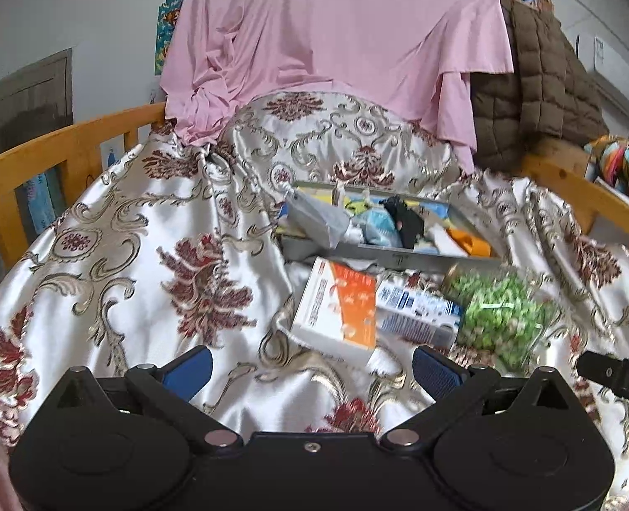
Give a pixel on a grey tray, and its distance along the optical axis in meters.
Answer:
[392, 257], 0.421 meters

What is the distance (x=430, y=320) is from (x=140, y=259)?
12.44 inches

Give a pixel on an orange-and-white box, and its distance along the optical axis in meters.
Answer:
[338,307], 0.289 meters

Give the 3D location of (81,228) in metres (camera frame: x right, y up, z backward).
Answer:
(-0.286, 0.039, -0.305)

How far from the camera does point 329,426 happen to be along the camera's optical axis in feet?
0.602

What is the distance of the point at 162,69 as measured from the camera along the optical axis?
2.951 feet

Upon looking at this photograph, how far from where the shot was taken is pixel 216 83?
2.944 feet

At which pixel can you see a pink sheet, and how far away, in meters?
(309, 50), 0.917 meters

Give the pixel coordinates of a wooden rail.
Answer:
(39, 154)

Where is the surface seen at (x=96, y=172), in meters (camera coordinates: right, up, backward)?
(-0.427, 0.170, -0.487)

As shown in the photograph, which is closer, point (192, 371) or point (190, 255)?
point (192, 371)

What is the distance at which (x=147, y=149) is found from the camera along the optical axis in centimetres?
55.4

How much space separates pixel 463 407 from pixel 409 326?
0.281 metres

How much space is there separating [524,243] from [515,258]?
5.7cm

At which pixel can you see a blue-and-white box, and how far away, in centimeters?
[413, 316], 33.5 centimeters

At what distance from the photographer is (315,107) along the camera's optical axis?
29.57 inches

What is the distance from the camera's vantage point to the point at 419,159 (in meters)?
0.723

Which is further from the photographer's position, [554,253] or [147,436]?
[554,253]

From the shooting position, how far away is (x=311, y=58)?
0.927m

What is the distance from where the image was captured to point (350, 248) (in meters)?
0.409

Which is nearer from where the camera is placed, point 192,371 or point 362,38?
point 192,371

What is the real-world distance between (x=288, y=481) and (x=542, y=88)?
38.61 inches
